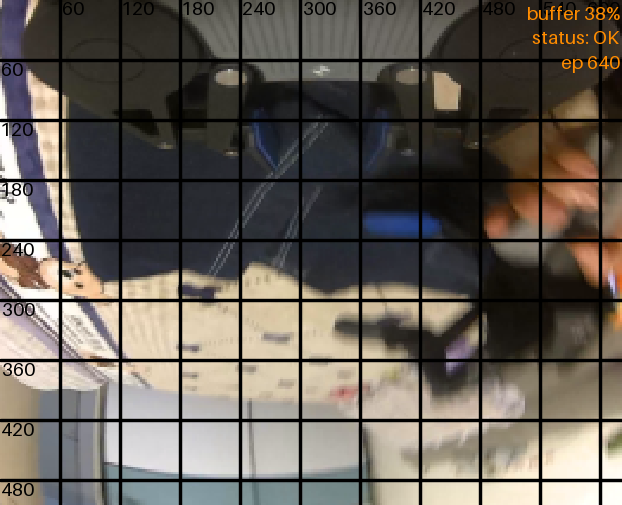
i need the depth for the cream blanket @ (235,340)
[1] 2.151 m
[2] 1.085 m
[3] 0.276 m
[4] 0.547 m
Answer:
[4] 0.547 m
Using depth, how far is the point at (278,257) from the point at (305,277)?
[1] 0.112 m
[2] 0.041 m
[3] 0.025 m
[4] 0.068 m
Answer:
[2] 0.041 m
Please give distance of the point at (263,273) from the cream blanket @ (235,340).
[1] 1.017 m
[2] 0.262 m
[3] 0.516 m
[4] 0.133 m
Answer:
[2] 0.262 m
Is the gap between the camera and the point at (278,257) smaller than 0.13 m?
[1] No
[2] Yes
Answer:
[1] No
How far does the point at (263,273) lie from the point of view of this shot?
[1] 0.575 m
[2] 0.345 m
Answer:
[2] 0.345 m
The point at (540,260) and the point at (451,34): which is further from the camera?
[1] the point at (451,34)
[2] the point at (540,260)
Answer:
[2] the point at (540,260)
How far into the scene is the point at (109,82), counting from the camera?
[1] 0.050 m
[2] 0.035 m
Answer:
[1] 0.050 m
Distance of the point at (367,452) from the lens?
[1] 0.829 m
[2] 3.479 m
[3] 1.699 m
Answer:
[3] 1.699 m
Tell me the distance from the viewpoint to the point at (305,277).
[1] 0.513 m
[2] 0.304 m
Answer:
[2] 0.304 m
